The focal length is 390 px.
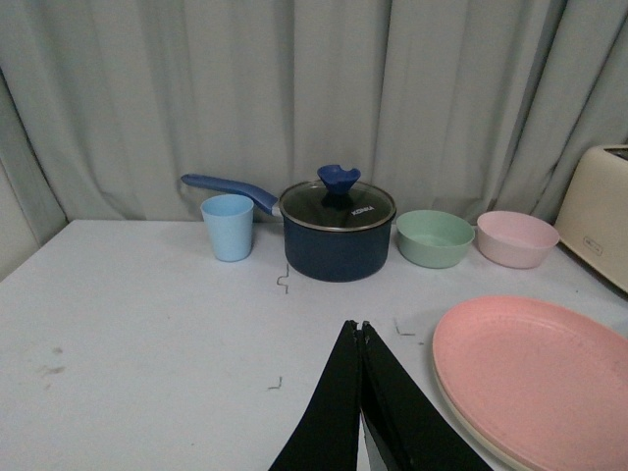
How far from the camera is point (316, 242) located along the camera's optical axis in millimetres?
520

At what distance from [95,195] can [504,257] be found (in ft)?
2.196

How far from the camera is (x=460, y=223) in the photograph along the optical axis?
0.631 m

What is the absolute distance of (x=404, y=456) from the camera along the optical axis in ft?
0.201

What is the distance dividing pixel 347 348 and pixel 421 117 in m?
0.543

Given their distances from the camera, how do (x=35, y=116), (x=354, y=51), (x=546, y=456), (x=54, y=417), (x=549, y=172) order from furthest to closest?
1. (x=549, y=172)
2. (x=35, y=116)
3. (x=354, y=51)
4. (x=54, y=417)
5. (x=546, y=456)

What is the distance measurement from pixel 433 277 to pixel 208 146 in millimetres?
392

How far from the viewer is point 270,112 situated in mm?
570

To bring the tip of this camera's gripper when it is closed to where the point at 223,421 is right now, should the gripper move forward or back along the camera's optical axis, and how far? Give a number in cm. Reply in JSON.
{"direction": "forward", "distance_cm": 26.5}

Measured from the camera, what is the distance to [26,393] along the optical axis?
0.390 m

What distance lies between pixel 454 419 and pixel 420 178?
0.372 m

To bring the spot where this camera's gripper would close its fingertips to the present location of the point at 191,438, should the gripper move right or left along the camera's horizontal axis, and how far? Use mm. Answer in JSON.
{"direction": "left", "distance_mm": 119}

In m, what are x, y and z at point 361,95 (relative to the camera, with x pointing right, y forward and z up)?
(0.068, 0.551, 0.205)

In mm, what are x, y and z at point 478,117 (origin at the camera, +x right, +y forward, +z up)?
(246, 581, 185)

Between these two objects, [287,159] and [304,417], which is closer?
[304,417]

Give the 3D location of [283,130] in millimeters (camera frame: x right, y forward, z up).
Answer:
(-46, 585, 165)

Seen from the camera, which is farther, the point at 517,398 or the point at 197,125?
the point at 197,125

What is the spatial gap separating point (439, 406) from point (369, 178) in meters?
0.358

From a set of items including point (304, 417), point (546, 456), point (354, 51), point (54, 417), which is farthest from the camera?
point (354, 51)

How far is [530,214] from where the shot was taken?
68.1 centimetres

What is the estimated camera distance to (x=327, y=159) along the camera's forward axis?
23.72 inches

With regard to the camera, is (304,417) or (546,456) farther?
(546,456)

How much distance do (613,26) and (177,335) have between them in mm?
681

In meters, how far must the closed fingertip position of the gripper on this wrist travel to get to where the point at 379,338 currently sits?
0.014

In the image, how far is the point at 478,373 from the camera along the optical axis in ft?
1.328

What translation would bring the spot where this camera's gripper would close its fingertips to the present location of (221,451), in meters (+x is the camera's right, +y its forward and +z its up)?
(-0.090, 0.240, -0.164)

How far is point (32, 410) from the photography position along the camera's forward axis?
37.5 cm
